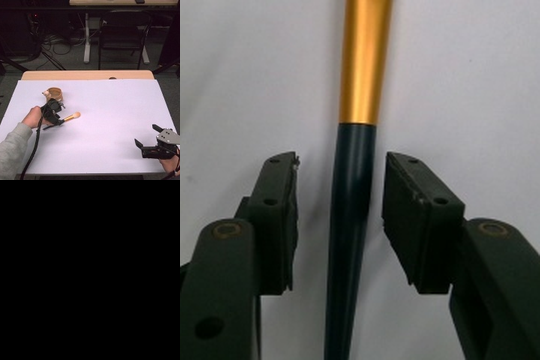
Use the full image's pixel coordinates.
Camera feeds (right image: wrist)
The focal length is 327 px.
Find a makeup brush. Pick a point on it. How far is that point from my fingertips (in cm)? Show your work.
Where the fingertips would meet: pixel (348, 185), depth ≈ 11.2 cm
Makeup brush: pixel (354, 186), depth ≈ 9.4 cm
Ahead = object depth - fingertip depth = 9.4 - 11.2 = -1.8 cm
Right of the fingertips ≈ 0.0 cm
Down from the fingertips ≈ 0.0 cm
Distance = √(ahead² + right² + down²) = √((-1.8)² + 0.0² + 0.0²) = 1.8 cm
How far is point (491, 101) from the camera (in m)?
0.113
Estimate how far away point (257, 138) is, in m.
0.114
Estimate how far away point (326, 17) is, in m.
0.111
